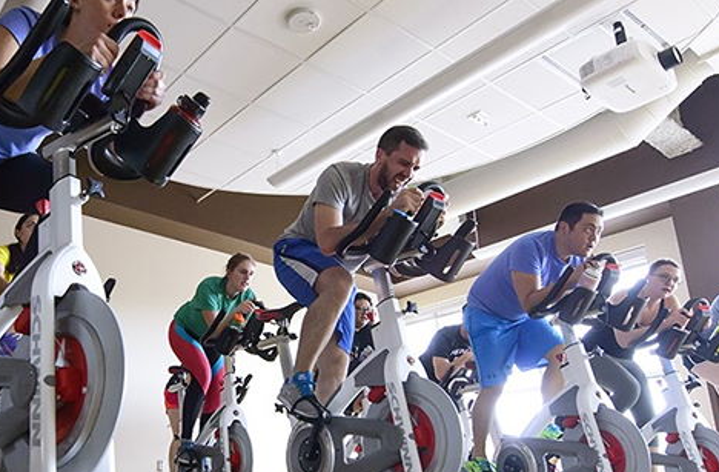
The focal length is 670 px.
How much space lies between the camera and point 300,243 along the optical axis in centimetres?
232

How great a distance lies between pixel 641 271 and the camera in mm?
7478

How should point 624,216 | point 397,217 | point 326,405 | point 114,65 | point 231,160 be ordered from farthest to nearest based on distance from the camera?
point 624,216 > point 231,160 > point 326,405 > point 397,217 > point 114,65

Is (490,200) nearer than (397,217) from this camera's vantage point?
No

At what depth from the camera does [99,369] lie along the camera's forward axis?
49.4 inches

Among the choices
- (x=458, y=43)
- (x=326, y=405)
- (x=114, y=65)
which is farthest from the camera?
(x=458, y=43)

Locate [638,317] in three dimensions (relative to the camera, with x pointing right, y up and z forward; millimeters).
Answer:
(1414, -412, 3270)

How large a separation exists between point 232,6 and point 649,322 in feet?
10.3

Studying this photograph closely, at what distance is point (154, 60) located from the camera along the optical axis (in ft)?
4.32

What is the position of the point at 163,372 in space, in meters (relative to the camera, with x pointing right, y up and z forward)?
(-2.07, -1.45, 7.38)

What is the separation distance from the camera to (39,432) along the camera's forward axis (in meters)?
1.21

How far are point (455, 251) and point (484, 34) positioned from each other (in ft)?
9.52

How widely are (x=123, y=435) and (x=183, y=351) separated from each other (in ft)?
11.4

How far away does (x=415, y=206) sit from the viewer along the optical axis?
1.93 m

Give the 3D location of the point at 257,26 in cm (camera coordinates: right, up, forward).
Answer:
(-67, 139, 446)

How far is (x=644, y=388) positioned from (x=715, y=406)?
11.8 feet

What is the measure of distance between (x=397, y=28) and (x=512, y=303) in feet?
7.73

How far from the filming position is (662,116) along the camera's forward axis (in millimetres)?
5545

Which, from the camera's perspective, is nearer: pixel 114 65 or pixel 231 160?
pixel 114 65

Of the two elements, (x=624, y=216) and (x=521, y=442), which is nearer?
(x=521, y=442)

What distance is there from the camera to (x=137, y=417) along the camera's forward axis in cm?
695

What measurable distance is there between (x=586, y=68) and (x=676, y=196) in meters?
2.72

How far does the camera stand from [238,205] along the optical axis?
8.29 m
